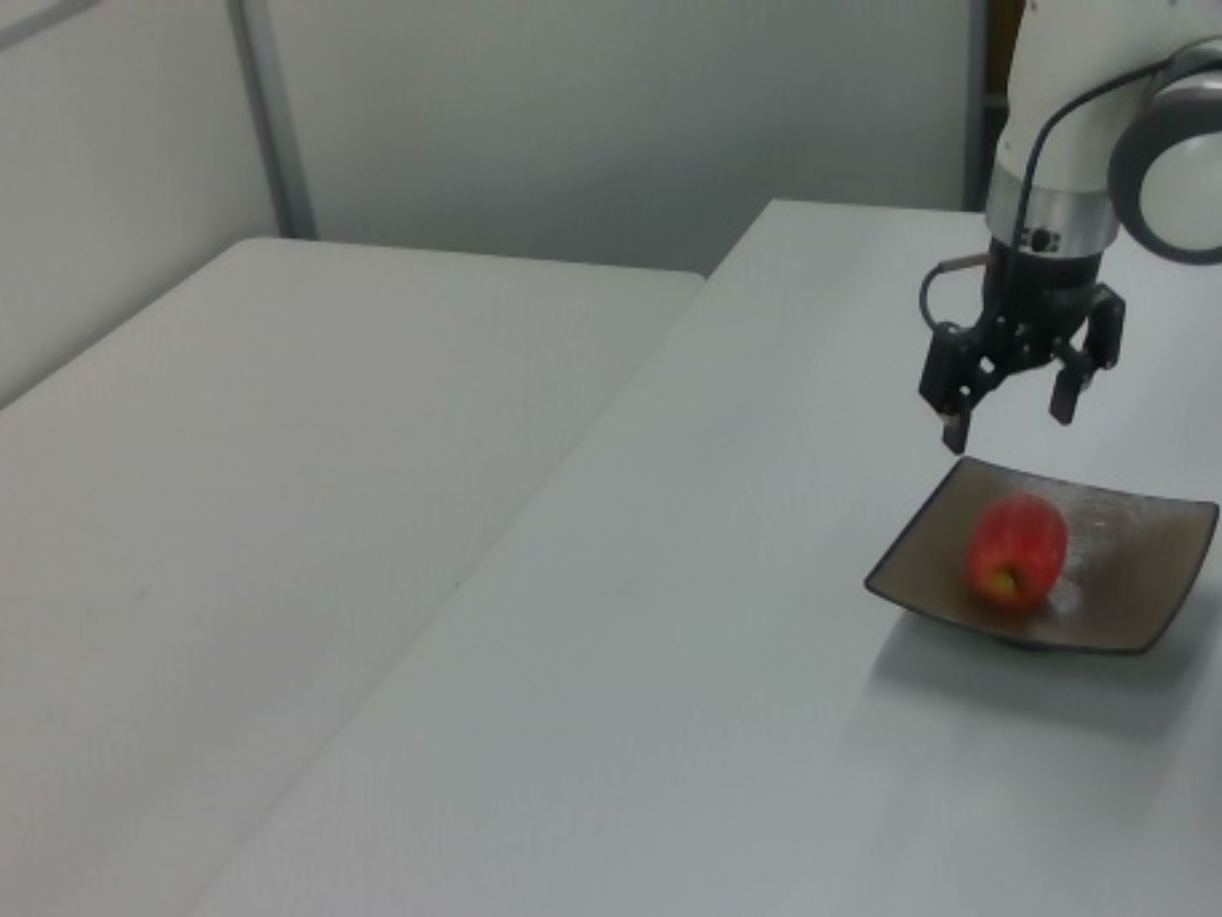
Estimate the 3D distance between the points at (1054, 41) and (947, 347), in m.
0.218
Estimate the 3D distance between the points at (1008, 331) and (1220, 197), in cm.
23.3
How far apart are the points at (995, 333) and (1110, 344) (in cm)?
10.7
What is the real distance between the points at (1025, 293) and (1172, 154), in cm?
19.3
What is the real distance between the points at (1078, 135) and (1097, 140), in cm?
1.3
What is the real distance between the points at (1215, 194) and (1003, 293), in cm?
21.0
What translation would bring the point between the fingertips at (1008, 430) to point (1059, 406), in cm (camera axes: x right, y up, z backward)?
3.9, 1.9, -0.7
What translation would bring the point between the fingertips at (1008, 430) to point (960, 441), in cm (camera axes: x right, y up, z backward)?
-4.1, -1.2, 3.0
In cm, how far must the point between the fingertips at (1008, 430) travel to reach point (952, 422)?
6.3
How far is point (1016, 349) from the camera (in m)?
1.124
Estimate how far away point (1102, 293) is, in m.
1.151
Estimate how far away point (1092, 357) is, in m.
1.181
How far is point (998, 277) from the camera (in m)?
1.092
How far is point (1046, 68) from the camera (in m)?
0.976
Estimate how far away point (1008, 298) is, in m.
1.093
